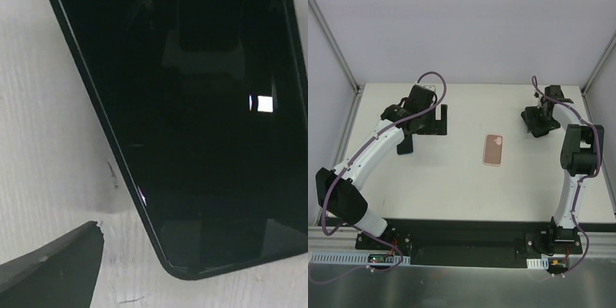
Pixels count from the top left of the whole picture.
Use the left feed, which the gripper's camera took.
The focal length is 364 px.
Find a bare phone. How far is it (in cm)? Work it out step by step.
Location: (208, 116)
Edges: (101, 121), (300, 83)
Size in the image = √((300 − 101)² + (121 − 83)²) = 203 px
True size ≈ 7.8 cm
Depth = focal length × true size / size in the image = 364 × 7.8 / 203 = 14.0 cm
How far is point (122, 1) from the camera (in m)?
0.12
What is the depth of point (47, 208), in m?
0.16
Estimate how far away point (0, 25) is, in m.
0.13
